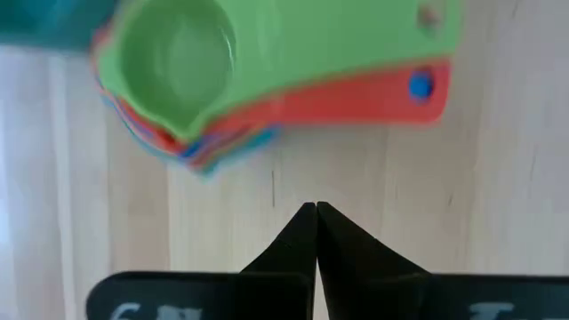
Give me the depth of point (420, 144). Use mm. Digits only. 162
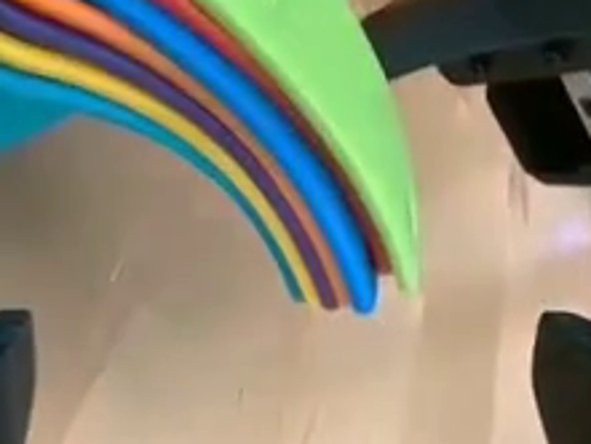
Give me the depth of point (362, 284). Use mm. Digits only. 133
